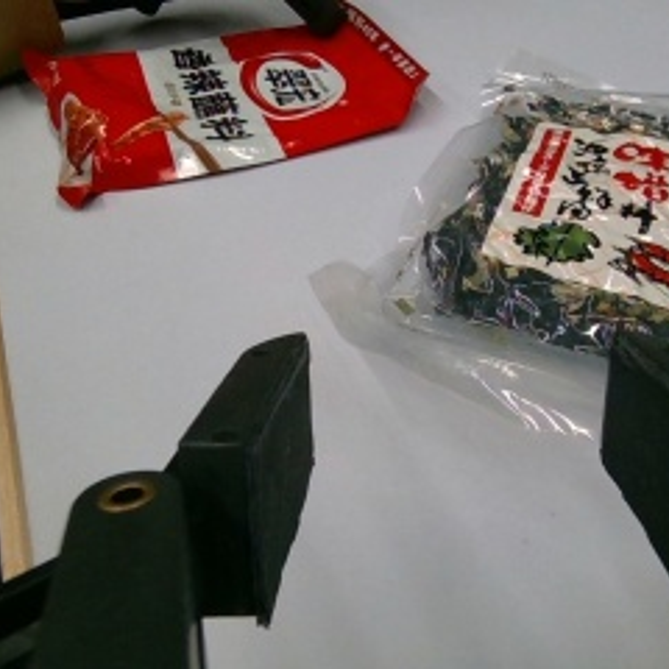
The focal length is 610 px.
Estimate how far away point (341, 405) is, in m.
0.23
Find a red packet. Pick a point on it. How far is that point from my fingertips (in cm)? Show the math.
Where the fingertips would meet: pixel (456, 370), depth ≈ 11.2 cm
Red packet: pixel (216, 104), depth ≈ 35.9 cm
Forward = object depth − fingertip depth = 35.9 − 11.2 = 24.7 cm
Right of the fingertips ≈ -12.3 cm
Down from the fingertips ≈ -14.3 cm
Straight-line distance = √(forward² + right² + down²) = √(24.7² + (-12.3)² + (-14.3)²) = 31.1 cm
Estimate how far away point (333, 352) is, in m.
0.24
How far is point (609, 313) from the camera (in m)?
0.24
